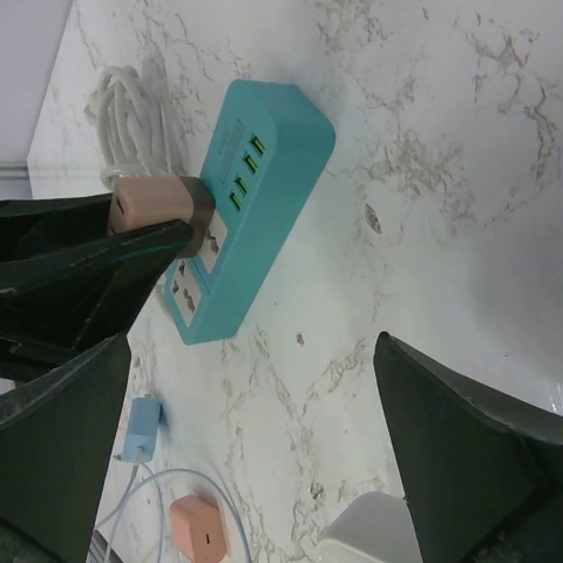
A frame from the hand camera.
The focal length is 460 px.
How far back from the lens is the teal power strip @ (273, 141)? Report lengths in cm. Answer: 18.9 cm.
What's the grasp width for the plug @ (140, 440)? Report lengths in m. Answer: 0.026 m.
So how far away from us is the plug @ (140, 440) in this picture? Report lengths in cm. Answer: 40.1 cm.
